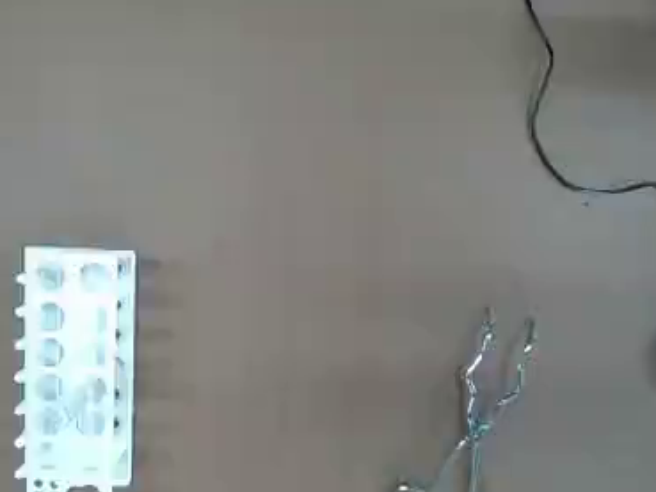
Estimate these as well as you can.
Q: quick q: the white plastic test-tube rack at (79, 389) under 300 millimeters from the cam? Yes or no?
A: no
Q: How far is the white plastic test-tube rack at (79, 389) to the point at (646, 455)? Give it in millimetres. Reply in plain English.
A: Close to 527 millimeters.
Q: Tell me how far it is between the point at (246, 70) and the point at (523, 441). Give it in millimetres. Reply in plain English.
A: 428 millimeters or so.
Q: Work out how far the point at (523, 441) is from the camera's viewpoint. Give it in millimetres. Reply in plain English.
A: That's 662 millimeters.
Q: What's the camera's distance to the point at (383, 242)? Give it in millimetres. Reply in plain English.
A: Roughly 640 millimeters.
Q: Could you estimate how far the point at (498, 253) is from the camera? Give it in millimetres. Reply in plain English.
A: The depth is 653 millimeters.
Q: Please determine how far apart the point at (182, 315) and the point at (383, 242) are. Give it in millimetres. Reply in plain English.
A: 195 millimeters or so.
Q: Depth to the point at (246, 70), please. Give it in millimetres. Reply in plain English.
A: Looks like 621 millimeters.
